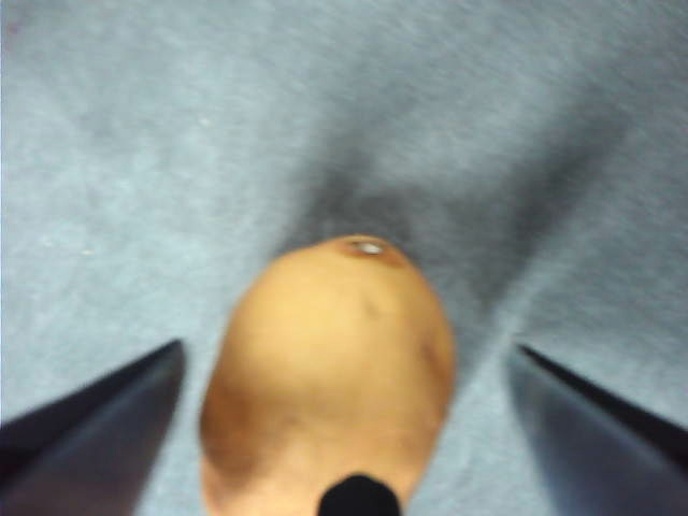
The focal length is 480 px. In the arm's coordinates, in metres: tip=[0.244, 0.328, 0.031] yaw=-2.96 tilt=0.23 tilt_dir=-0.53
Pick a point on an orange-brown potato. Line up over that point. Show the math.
Orange-brown potato: pixel (330, 387)
Going straight down, the gripper lands at: (352, 350)
Error right in the image ≈ 0.002 m
Error up in the image ≈ 0.008 m (measured in the arm's xy plane; from this camera angle, the point appears below the landing spot)
Image right, in the arm's axes = (cos(yaw), sin(yaw)) = (cos(-2.96), sin(-2.96)) = (-0.984, -0.181)
Image up, in the arm's axes = (-sin(yaw), cos(yaw)) = (0.181, -0.984)
Move = error right × image right + error up × image up = 0.002 × (-0.984, -0.181) + 0.008 × (0.181, -0.984) = (-0.001, -0.008) m
New position = tip + move = (0.244, 0.328) + (-0.001, -0.008) = (0.243, 0.320) m
Length of the move = √((-0.001)² + (-0.008)²) = 0.008 m
Lined up before the move (within 0.02 m)? 0.008 < 0.02, so yes
